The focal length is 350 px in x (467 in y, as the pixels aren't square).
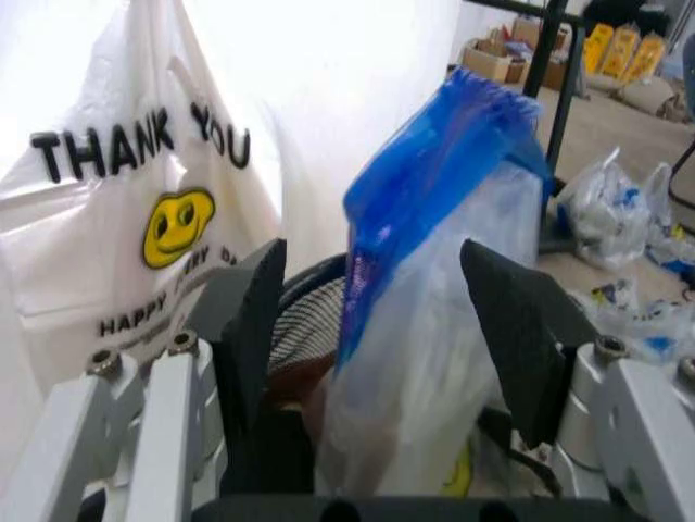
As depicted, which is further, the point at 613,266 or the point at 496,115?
the point at 613,266

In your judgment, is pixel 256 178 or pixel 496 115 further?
pixel 256 178

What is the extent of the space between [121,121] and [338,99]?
0.285m

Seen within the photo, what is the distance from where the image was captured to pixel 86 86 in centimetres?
29.6

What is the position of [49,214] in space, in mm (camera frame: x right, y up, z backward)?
(-263, 33, -308)

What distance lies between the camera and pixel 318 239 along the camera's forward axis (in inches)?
23.25

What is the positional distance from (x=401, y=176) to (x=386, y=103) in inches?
17.14

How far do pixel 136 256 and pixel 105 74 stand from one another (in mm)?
132

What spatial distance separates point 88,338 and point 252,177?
0.687 ft

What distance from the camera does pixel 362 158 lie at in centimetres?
58.9

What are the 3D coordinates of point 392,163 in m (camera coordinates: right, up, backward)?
(0.024, 0.038, -0.178)

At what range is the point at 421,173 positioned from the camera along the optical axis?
172 millimetres

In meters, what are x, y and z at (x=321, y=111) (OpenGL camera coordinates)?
(-0.034, 0.162, -0.500)

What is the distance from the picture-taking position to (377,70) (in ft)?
1.765

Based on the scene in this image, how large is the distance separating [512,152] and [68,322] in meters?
0.404

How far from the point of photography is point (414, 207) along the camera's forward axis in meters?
0.167

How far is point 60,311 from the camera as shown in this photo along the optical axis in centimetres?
33.6

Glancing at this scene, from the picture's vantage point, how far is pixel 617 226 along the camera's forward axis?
128.1 cm

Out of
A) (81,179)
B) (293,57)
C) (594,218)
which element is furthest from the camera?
(594,218)

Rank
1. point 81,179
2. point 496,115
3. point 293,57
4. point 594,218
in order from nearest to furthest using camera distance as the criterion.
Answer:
point 496,115, point 81,179, point 293,57, point 594,218

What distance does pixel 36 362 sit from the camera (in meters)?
0.343

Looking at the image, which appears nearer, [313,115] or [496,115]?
[496,115]

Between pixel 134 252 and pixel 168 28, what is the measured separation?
0.554 feet
